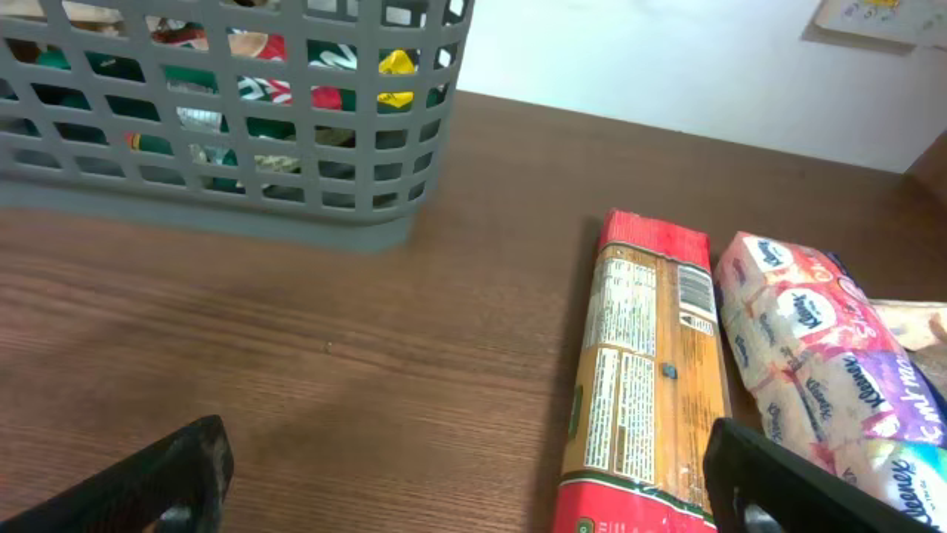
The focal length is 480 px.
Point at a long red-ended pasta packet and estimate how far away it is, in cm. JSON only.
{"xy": [648, 404], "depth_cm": 24.8}
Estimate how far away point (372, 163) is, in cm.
27.6
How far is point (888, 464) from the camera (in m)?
0.209
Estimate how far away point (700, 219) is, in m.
0.452
